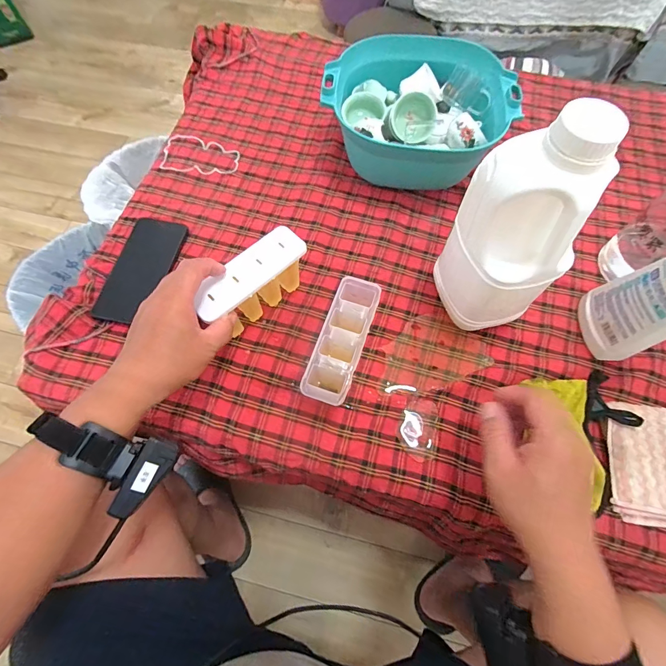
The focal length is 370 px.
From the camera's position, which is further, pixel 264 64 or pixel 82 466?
pixel 264 64

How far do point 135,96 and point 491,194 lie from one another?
159.2cm

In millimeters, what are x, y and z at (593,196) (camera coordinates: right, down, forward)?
(203, -106, 287)

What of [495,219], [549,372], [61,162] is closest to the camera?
[495,219]

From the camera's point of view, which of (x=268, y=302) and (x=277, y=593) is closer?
(x=268, y=302)

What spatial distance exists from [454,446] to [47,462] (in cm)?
38.3

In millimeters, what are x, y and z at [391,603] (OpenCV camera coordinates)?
(115, 535, 727)

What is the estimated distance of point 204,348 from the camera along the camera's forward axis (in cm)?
36.8

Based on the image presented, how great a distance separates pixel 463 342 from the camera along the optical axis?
0.47 meters

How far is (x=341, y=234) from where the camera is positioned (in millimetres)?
541

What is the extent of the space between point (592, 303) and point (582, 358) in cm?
6.9

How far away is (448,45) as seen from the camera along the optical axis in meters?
0.53

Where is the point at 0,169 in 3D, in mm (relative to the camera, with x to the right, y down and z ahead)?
(-1116, -548, 1233)

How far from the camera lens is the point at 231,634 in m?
0.43

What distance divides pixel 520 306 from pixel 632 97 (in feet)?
1.86

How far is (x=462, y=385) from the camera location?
0.45 m

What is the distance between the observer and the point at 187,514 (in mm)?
517

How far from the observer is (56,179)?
4.105 ft

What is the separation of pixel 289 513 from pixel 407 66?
858 millimetres

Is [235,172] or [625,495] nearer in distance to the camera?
[625,495]

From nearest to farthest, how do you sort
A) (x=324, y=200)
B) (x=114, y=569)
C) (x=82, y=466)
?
(x=82, y=466), (x=114, y=569), (x=324, y=200)

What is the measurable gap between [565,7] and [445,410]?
1.25m

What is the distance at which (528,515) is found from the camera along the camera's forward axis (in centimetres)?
29.0
